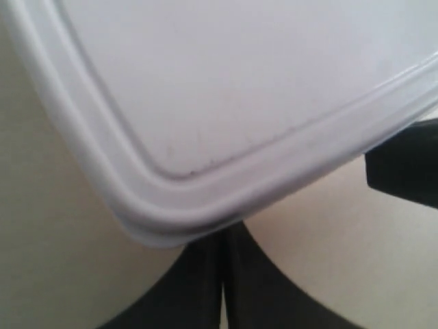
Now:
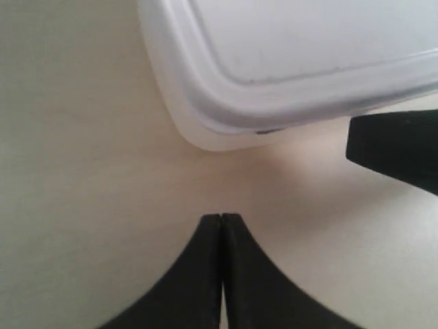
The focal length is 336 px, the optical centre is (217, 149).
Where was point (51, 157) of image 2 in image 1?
out of view
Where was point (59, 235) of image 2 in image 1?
out of view
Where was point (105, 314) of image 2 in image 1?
out of view
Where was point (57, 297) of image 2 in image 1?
out of view
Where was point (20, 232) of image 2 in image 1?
out of view
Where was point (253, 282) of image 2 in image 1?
on the gripper
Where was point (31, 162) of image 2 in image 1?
out of view
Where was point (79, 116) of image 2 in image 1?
out of view
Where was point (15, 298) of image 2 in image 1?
out of view
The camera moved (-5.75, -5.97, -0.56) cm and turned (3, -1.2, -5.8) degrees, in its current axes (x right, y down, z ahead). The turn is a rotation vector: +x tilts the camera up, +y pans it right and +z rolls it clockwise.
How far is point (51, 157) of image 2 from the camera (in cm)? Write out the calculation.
In image 1: out of view, so can't triangulate
Depth ≈ 15.3 cm
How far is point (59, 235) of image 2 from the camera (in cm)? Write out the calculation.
In image 1: out of view, so can't triangulate
Depth ≈ 14.6 cm
